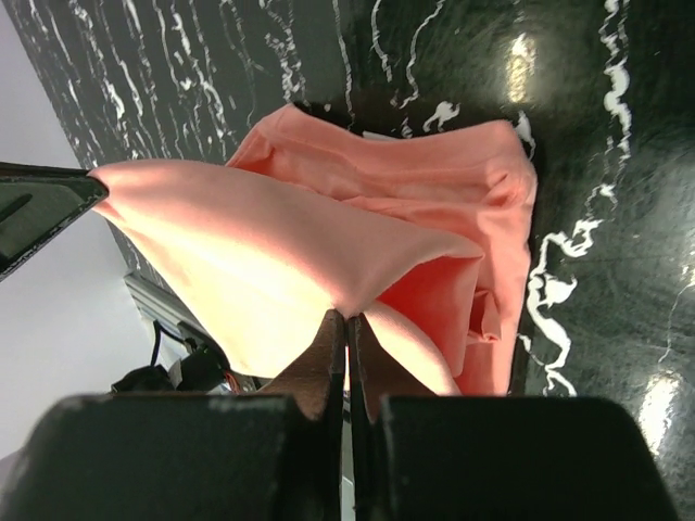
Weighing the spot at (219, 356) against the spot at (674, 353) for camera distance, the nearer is the spot at (674, 353).
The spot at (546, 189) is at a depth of 200 mm.
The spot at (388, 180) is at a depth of 247 mm.
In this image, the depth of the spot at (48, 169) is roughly 235 mm.
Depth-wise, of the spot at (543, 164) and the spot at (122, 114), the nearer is the spot at (543, 164).
